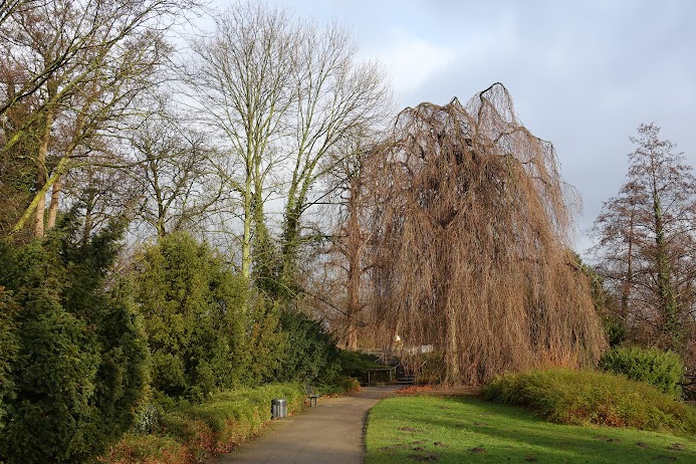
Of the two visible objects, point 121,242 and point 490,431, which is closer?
point 121,242

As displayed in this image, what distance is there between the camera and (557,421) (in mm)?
15327

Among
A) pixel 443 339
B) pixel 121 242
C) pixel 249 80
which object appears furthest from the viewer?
pixel 249 80

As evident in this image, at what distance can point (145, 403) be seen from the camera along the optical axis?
8.89 m

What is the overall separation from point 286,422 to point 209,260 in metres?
4.97

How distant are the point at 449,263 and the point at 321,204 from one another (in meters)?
8.68

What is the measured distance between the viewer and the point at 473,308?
19692mm

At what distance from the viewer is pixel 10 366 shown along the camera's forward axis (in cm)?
567

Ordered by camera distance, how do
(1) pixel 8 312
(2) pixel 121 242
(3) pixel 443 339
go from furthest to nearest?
(3) pixel 443 339 > (2) pixel 121 242 > (1) pixel 8 312

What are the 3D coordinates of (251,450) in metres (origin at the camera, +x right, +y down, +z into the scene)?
(-1.91, 4.35, 11.82)

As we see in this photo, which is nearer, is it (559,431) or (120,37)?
(120,37)

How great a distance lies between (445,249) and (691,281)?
13.7 m

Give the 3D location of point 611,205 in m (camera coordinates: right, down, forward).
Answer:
(12.86, -1.30, 28.71)

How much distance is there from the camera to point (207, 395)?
14.0m

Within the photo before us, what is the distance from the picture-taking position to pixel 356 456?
35.8 feet

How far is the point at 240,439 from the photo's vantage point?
12614 mm

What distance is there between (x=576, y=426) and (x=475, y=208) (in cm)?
825

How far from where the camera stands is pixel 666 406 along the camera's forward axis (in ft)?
53.6

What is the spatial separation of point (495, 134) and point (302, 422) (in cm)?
1240

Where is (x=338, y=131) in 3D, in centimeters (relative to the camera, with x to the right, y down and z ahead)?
(-40, -468, 2770)

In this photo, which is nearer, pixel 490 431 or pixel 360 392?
pixel 490 431

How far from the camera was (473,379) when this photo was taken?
800 inches

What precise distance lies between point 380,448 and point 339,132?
1864cm
